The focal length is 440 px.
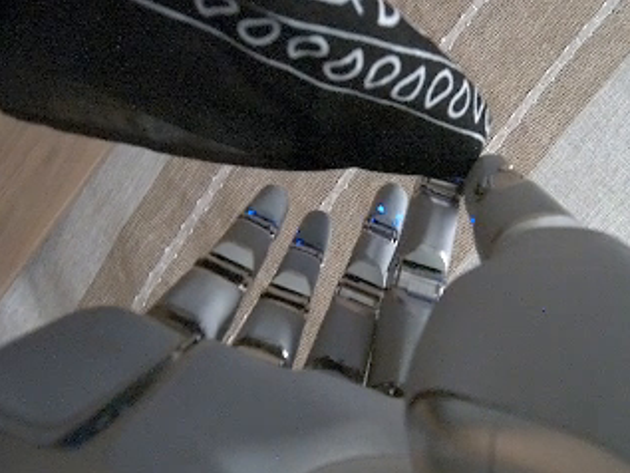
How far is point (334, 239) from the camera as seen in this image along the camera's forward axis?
50.6 cm

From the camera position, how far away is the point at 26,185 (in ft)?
1.397

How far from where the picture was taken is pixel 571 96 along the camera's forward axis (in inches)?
18.58

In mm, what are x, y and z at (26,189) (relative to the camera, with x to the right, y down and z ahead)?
(-242, -35, 430)

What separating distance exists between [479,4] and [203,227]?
37.7 cm

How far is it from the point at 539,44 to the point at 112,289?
1.761ft

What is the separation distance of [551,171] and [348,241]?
0.247 m

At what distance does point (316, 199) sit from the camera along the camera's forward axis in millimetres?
503

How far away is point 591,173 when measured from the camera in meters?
0.478

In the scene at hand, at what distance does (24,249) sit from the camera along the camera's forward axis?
49.7cm

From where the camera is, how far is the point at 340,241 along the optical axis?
0.505 m

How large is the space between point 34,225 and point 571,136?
1.883 ft

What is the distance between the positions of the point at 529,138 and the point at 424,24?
165 mm

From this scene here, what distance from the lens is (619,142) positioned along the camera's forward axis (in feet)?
1.551

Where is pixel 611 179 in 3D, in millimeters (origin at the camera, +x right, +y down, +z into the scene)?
(351, -62, 477)

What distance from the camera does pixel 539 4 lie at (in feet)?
1.530

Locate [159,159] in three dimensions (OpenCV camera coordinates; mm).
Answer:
(-159, -74, 511)
